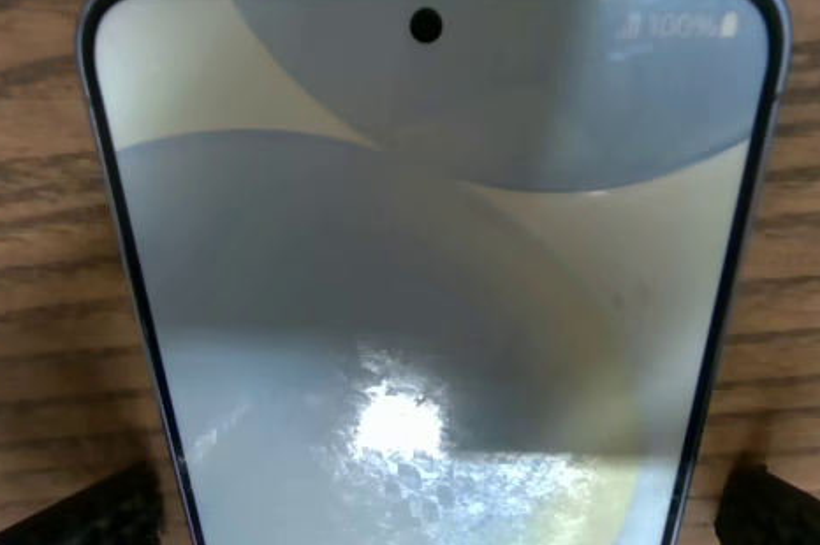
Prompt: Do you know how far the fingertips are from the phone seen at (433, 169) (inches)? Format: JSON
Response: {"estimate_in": 2}

